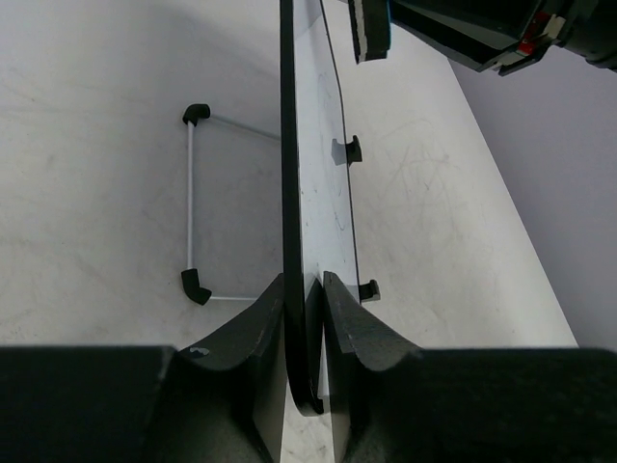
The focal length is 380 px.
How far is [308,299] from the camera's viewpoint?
11.7 cm

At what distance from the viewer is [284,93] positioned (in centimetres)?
13.7

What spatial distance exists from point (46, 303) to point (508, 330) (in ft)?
1.76

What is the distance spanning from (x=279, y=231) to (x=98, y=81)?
0.17 meters

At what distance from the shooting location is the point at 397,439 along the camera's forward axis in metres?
0.04

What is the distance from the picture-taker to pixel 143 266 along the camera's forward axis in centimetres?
23.5

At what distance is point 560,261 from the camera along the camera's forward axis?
0.71m

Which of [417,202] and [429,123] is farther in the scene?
[429,123]

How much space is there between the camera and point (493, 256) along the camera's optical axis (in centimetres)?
58.3

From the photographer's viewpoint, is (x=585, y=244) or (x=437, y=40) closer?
(x=437, y=40)

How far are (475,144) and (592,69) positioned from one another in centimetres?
21.0

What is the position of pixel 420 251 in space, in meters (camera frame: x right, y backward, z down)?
(0.132, -0.453, 0.016)

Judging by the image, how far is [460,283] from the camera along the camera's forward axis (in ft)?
1.59

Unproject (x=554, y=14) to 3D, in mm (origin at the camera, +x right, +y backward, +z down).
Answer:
(116, -178, -106)

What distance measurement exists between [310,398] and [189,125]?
0.796 feet

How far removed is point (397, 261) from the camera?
1.361 ft

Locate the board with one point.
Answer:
(328,145)

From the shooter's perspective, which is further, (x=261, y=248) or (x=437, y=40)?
(x=261, y=248)
